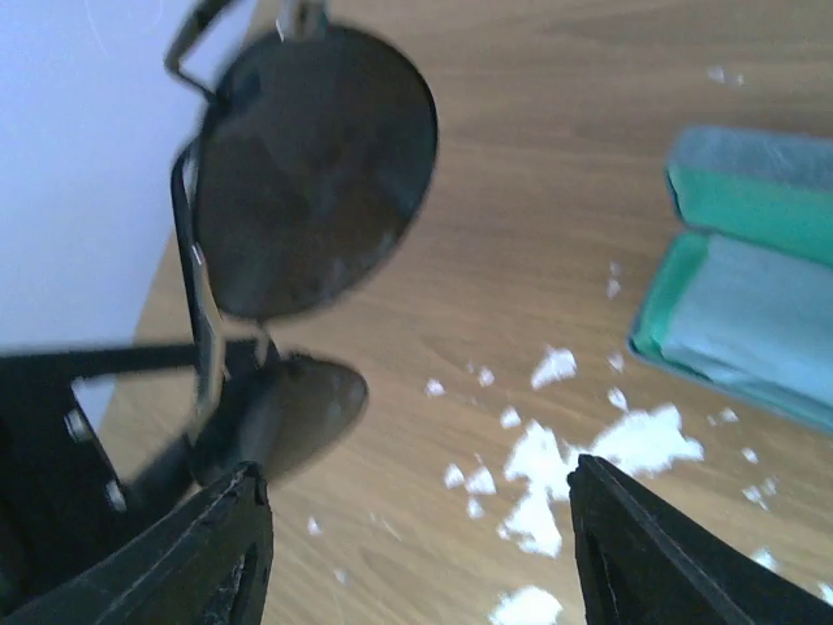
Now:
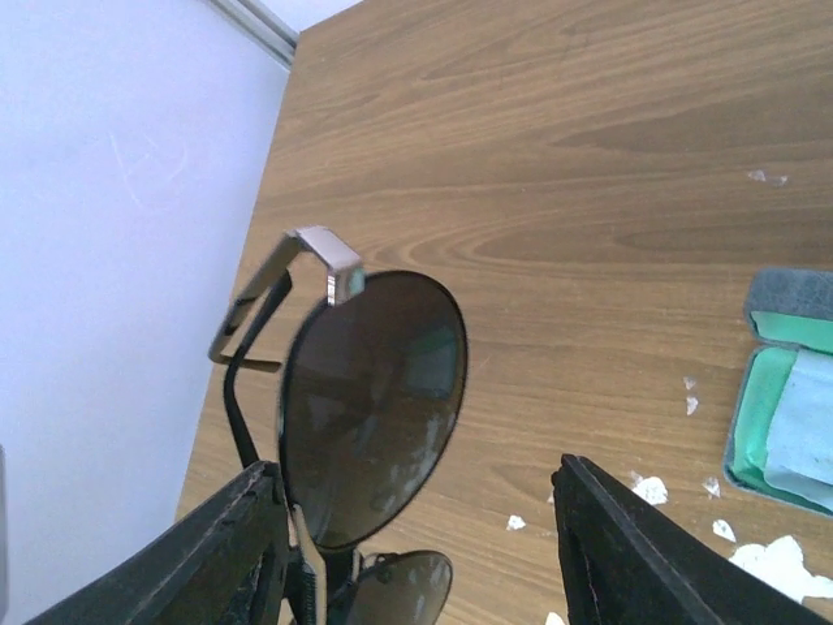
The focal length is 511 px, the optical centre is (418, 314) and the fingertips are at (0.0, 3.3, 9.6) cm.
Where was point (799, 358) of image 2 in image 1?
[714, 244]
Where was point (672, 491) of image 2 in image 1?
[581, 365]
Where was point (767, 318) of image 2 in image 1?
[684, 181]
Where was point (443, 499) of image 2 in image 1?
[371, 365]
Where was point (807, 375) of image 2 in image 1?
[719, 262]
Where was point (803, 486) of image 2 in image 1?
[694, 360]
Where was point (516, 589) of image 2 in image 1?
[426, 447]
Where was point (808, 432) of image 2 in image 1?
[709, 313]
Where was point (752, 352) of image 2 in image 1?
[675, 240]
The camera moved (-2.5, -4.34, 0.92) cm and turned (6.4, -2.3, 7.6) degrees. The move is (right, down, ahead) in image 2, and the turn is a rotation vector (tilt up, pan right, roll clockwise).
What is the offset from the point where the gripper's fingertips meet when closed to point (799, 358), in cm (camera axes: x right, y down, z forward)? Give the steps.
Same point in image 1: (714, 244)
Lens distortion: small
Corrected for the turn = (714, 244) rotated by (-6.4, 2.3, -7.6) degrees = (729, 260)
Parallax in y = 260 - 358 = -98 px
Pixels from centre = 260 - 314 = -54 px
Depth = (focal length * move down - pixels from centre * move ahead) / parallax = (511 * (-4.34) - (-54) * 0.92) / (-98) = (-2217.74 - (-49.68)) / (-98) = -2168.06 / (-98) = 22.1 cm
Right of the camera ~ 16.7 cm
Down from the camera ~ 1.9 cm
From the fingertips = (right, down, depth) - fingertips = (16.7, 1.9, 22.1) - (0.0, 3.3, 9.6) = (16.7, -1.4, 12.5) cm
Between the fingers? no
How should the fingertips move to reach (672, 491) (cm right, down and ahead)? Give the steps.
Same point in image 1: (581, 365)
Lens distortion: small
Corrected for the turn = (581, 365) rotated by (-6.4, 2.3, -7.6) degrees = (616, 400)
Parallax in y = 400 - 491 = -91 px
Pixels from centre = 400 - 314 = 86 px
Depth = (focal length * move down - pixels from centre * move ahead) / parallax = (511 * (-4.34) - 86 * 0.92) / (-91) = (-2217.74 - 79.12) / (-91) = -2296.86 / (-91) = 25.2 cm
Right of the camera ~ 12.6 cm
Down from the camera ~ 8.9 cm
From the fingertips = (right, down, depth) - fingertips = (12.6, 8.9, 25.2) - (0.0, 3.3, 9.6) = (12.6, 5.6, 15.6) cm
Between the fingers? no
